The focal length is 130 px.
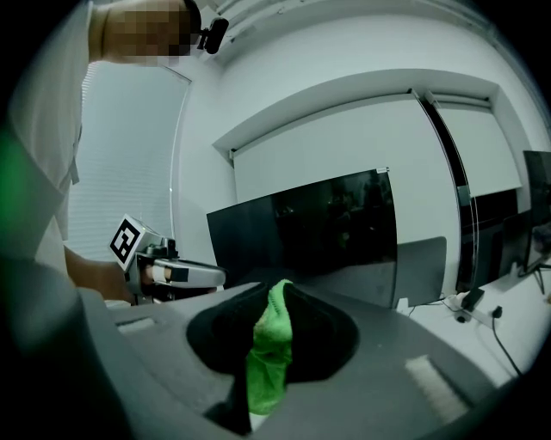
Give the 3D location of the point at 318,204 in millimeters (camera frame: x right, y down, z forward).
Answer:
(103, -36, 306)

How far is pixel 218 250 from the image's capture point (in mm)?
506

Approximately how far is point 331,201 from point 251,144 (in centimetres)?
79.1

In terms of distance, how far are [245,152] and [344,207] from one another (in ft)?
2.725

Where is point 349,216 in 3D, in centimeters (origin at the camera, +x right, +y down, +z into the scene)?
(17.1, -0.6, 27.5)

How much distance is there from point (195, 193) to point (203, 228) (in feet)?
0.694

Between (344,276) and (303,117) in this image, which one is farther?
(303,117)

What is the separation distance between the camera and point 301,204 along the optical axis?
32.6 cm

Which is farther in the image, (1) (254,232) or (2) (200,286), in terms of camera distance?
(1) (254,232)

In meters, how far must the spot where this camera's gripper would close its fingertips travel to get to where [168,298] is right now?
0.179

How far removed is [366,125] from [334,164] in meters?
0.286

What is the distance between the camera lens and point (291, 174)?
0.704 metres

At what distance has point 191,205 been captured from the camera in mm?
667

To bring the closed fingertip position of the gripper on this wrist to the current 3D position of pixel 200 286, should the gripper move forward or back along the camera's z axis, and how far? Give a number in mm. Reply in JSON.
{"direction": "forward", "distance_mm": 47}

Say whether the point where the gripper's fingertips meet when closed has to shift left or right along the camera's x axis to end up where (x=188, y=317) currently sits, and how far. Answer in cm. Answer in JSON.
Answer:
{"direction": "left", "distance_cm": 3.1}

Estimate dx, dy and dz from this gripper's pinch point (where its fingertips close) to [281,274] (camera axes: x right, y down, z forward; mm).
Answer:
(26, 116, 267)

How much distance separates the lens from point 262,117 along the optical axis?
654mm

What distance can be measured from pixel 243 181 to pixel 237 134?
0.331m

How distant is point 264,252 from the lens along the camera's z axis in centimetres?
39.4

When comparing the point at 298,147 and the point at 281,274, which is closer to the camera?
the point at 281,274

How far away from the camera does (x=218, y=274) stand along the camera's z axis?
170 mm

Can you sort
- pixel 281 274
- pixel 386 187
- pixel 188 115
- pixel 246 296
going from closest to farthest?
pixel 246 296
pixel 386 187
pixel 281 274
pixel 188 115

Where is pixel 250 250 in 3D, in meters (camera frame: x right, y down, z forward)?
(-0.082, 0.106, 0.419)

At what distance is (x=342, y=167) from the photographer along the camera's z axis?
0.574m

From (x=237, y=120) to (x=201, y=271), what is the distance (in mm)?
896

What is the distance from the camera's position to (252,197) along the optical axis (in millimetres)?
833

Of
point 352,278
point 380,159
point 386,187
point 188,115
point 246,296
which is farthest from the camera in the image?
point 188,115
